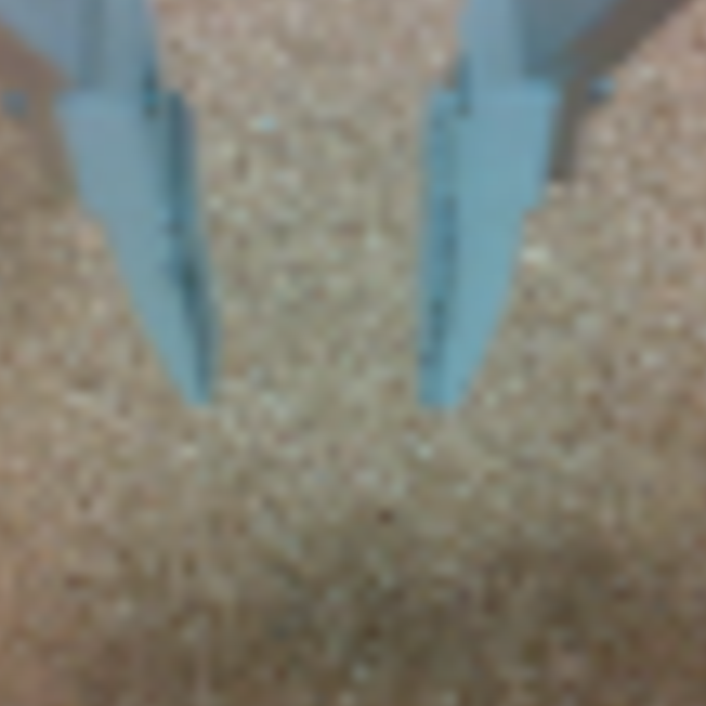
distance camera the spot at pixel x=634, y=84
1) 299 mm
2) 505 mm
1
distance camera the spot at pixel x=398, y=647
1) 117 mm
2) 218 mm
2
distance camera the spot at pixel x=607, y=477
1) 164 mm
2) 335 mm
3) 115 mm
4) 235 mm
4
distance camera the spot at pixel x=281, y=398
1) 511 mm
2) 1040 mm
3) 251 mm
3
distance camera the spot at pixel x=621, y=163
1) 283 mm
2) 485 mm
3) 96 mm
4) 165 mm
1
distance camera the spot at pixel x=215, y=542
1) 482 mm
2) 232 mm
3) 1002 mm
2
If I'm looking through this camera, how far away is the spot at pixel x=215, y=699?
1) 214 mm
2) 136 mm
1
